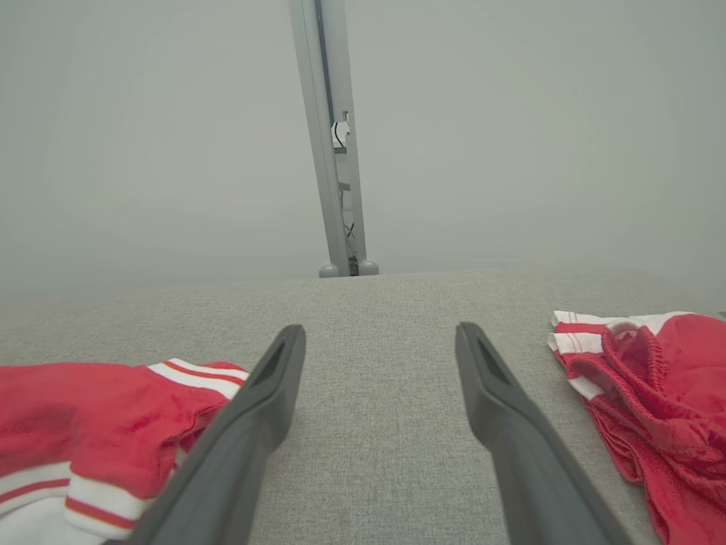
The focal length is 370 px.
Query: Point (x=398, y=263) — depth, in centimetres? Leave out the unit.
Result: 74.3
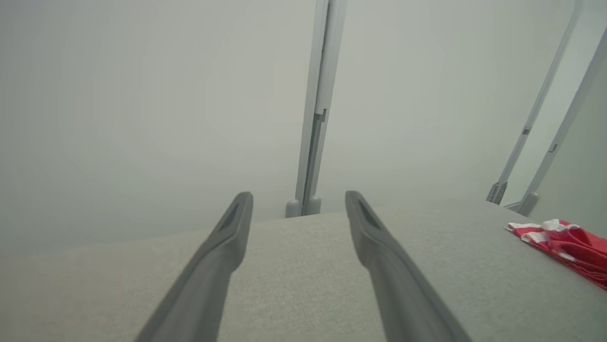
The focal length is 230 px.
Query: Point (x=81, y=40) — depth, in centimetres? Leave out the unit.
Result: 37.4
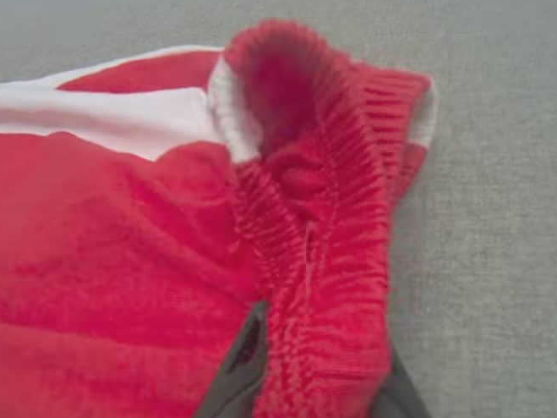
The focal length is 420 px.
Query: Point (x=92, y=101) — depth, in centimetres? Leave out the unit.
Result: 15.7
